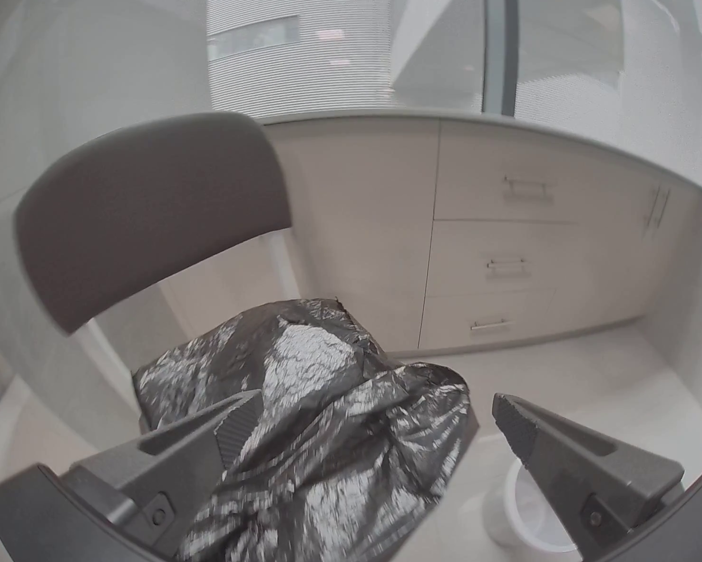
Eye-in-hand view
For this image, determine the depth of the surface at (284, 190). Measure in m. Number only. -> 0.382
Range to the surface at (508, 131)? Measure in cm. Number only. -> 40.7
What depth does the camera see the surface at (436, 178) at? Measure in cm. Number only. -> 48.1
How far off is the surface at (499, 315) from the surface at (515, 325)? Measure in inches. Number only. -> 3.6
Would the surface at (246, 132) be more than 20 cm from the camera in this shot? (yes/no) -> yes
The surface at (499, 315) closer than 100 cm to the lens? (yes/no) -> yes
